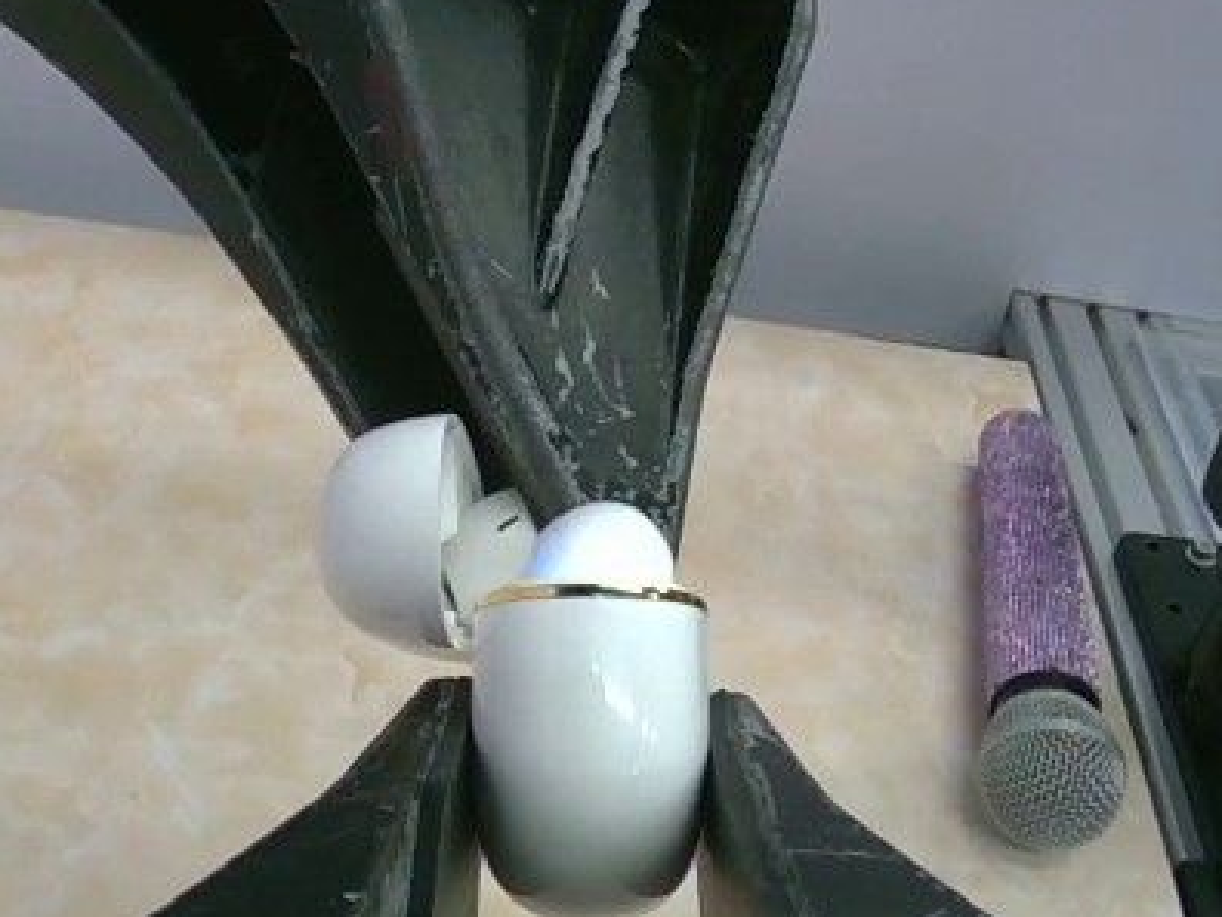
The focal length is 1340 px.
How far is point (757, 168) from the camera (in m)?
0.166
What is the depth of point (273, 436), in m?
0.603
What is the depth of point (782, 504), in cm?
60.9
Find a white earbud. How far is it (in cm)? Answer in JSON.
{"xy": [566, 612], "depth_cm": 11.8}
